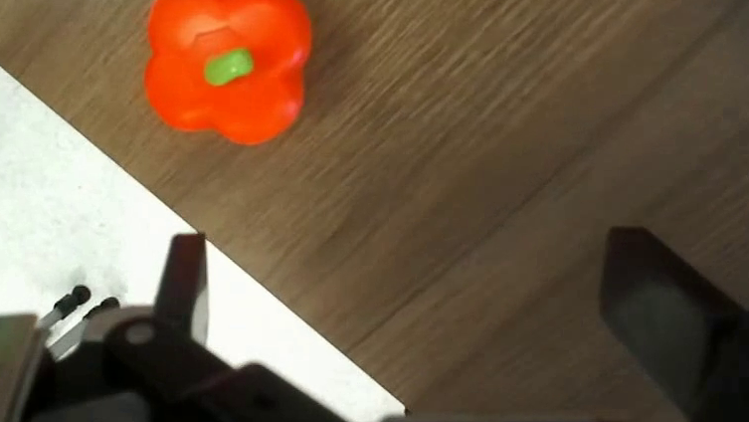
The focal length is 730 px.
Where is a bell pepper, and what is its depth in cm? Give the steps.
Location: (243, 43)
Edge pixels: (151, 55), (305, 64)
Size in pixels = √((305 - 151)² + (64 - 55)²) = 154 px
Real size ≈ 4.6 cm
Distance = focal length · real size / size in pixels = 730 · 4.6 / 154 = 21.8 cm
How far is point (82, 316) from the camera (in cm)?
115.4
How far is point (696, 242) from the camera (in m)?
0.257
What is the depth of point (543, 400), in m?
0.289
